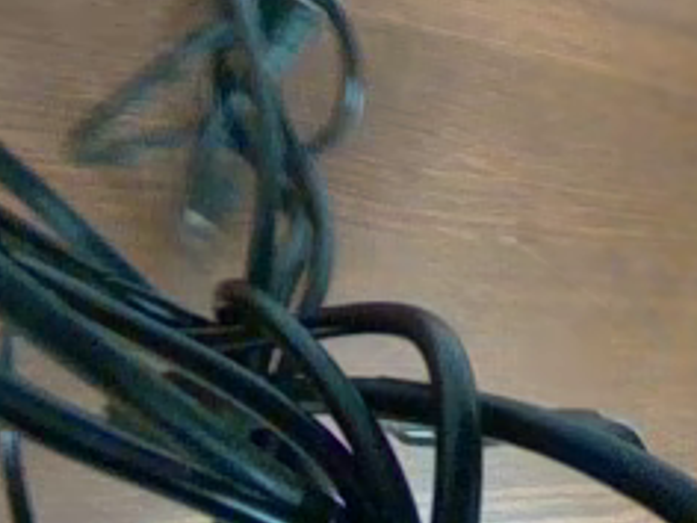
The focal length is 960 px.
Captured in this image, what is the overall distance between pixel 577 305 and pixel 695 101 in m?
0.169

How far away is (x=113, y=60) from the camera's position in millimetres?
403

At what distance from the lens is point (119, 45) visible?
405 millimetres

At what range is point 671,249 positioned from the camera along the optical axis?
1.959 ft

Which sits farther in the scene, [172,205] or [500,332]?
[500,332]

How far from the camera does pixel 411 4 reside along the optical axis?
48.6 centimetres

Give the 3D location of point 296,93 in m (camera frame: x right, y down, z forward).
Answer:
(-0.023, -0.077, 0.450)

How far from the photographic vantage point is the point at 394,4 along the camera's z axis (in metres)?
0.480

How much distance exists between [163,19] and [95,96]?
1.79 inches

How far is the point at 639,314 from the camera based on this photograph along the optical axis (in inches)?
22.80

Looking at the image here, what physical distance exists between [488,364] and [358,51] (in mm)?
178

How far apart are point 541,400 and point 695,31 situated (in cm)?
26.6

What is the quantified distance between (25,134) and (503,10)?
0.264 metres

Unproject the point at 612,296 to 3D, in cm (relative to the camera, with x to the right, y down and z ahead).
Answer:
(15.9, 2.1, 56.6)

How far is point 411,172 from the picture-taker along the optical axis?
0.486 m

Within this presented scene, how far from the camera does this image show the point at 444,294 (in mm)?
496

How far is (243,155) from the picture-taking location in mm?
434

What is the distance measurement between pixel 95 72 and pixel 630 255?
0.334 meters

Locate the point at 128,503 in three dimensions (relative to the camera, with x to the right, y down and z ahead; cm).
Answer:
(-9.1, 10.2, 40.5)
